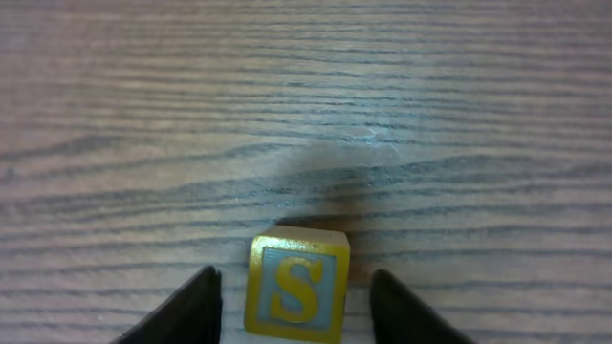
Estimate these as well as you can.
The numbered cube at pixel column 298, row 261 is the target. How far do I shift sideways and vertically to align? A rough figure will do. Spell it out. one millimetre to the left, eleven millimetres up
Find the distance between the numbered cube at pixel column 298, row 261 and the camera. A rough figure will do. Spell it out. eighty-eight millimetres
